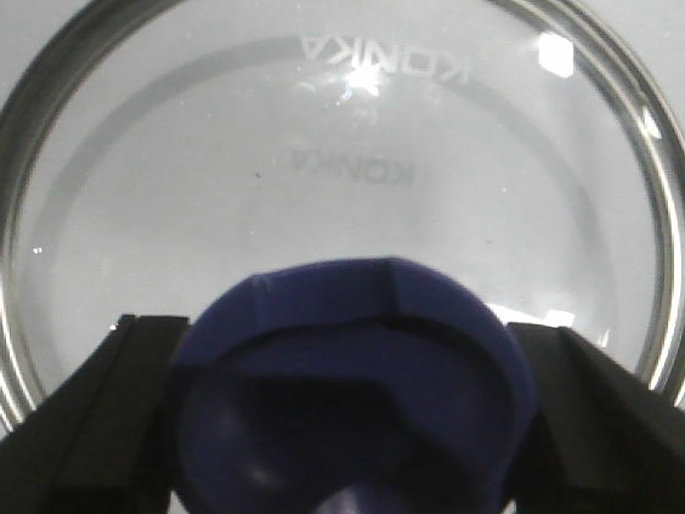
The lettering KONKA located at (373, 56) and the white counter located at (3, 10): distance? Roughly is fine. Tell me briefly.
About 9 cm.

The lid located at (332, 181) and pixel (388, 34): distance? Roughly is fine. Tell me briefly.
About 4 cm.

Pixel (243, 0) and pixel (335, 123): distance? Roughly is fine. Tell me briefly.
About 4 cm.

